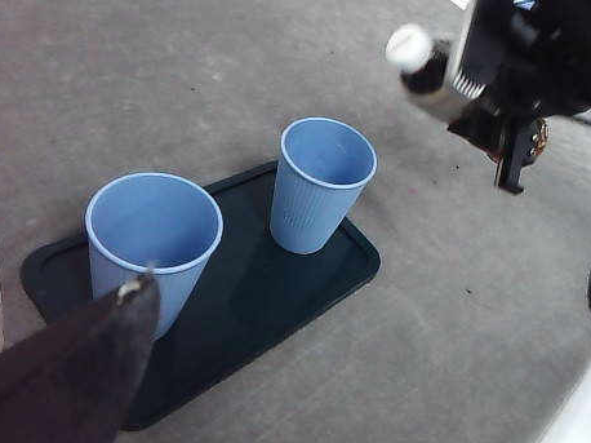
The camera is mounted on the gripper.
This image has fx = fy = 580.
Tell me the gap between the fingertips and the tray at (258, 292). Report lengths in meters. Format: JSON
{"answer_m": 0.398}
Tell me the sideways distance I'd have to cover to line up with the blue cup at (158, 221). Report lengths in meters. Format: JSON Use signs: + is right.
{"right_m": -0.159}
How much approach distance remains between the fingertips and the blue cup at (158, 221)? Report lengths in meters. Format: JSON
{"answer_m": 0.275}
